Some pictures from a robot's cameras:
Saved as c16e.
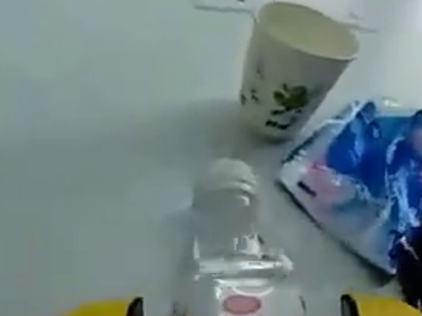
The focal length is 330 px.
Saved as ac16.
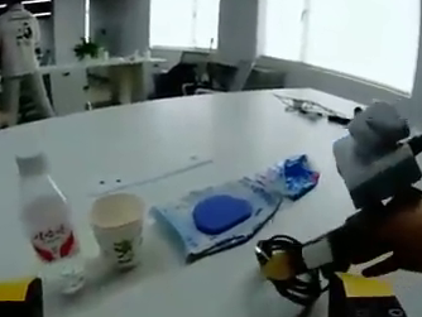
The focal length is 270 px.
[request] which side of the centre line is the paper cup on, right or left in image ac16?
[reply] Left.
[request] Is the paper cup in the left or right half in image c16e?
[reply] Right.
